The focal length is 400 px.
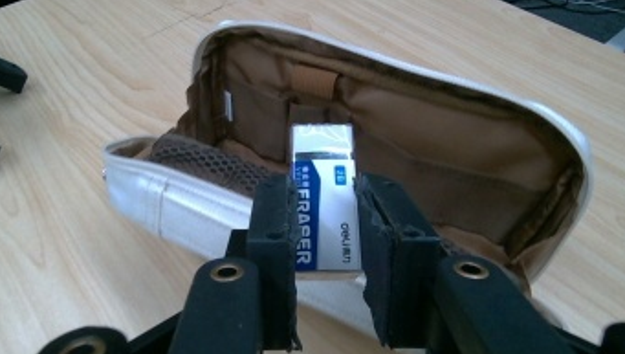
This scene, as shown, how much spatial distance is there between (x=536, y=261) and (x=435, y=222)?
0.06 metres

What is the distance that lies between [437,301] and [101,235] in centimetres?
23.4

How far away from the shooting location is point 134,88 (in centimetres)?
32.8

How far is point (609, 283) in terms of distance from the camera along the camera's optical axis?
0.790 ft

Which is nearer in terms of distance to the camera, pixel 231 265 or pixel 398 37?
pixel 231 265

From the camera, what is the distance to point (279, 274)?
7.3 centimetres

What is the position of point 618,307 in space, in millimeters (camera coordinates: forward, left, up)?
(232, -172, -74)

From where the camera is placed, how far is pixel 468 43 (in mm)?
381

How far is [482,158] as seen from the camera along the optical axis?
0.660 feet

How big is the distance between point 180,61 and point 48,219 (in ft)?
0.57

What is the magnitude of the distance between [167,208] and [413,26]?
1.048 feet

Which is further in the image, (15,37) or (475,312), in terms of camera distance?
(15,37)

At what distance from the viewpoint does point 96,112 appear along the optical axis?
31.0 cm

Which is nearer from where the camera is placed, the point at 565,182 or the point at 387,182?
the point at 387,182

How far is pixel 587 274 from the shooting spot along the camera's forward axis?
0.800ft

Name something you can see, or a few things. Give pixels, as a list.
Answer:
- brown mesh pocket (204, 165)

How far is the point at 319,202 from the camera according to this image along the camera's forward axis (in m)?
0.11

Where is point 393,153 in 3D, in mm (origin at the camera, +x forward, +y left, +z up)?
(221, -44, 13)
